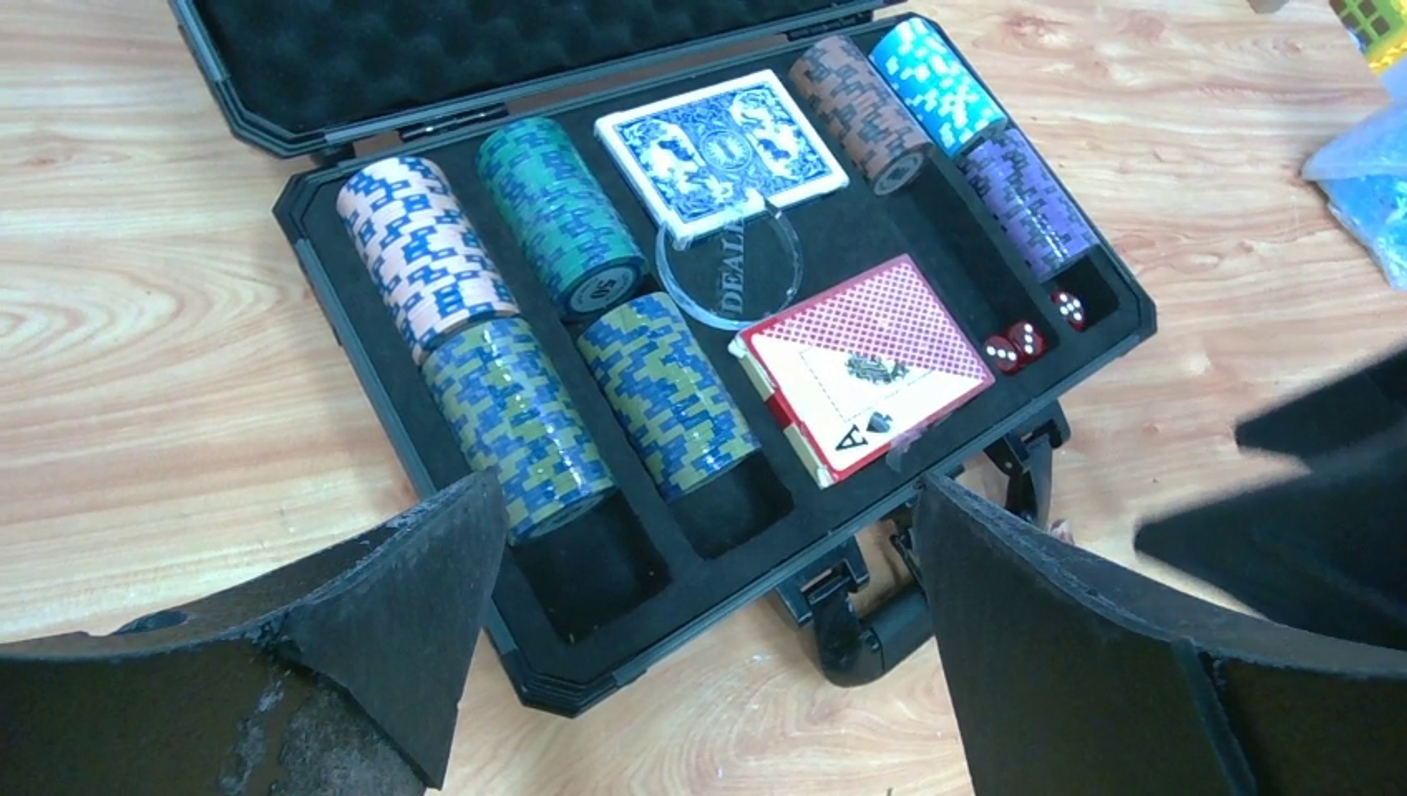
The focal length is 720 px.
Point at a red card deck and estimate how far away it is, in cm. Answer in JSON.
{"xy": [861, 360], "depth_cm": 27.6}
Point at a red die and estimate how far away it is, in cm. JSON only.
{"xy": [1067, 302], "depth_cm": 33.7}
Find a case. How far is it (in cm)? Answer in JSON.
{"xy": [339, 73], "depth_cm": 26.5}
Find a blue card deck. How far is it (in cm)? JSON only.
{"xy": [720, 153], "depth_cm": 29.8}
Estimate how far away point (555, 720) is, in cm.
25.8
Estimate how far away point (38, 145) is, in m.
0.282
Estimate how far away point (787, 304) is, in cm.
28.3
